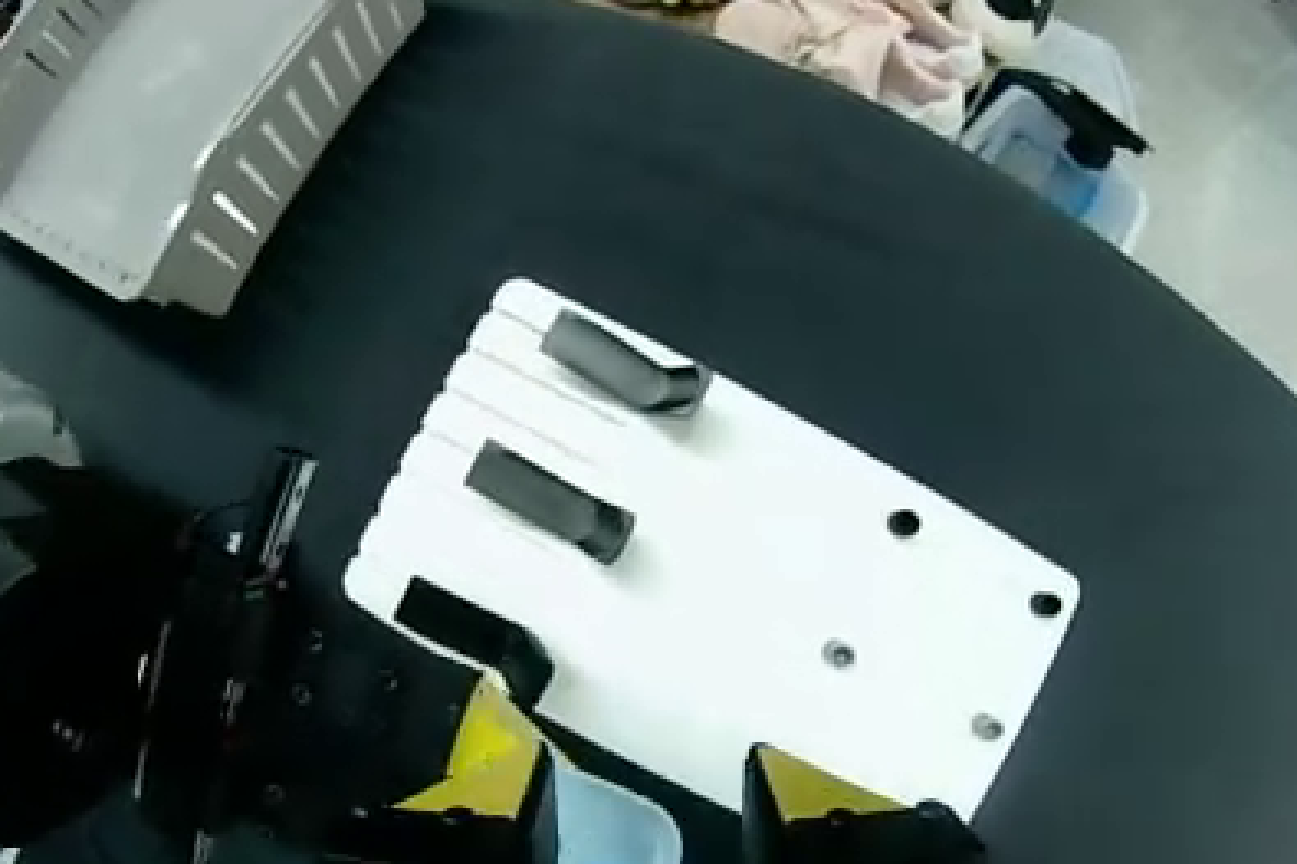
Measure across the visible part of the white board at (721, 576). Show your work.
Actual span ≈ 15.6 cm
Edges: (624, 755), (803, 426)
Apparent span = √((803 - 624)² + (755 - 426)²) = 375 px
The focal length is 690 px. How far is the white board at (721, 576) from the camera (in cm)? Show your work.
Distance = focal length · actual span / apparent span = 690 · 15.6 / 375 = 28.7 cm
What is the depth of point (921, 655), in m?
0.274
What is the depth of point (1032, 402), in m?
0.292
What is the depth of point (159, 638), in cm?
13.7
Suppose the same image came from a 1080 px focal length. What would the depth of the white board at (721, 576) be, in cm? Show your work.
Distance = focal length · actual span / apparent span = 1080 · 15.6 / 375 = 44.9 cm
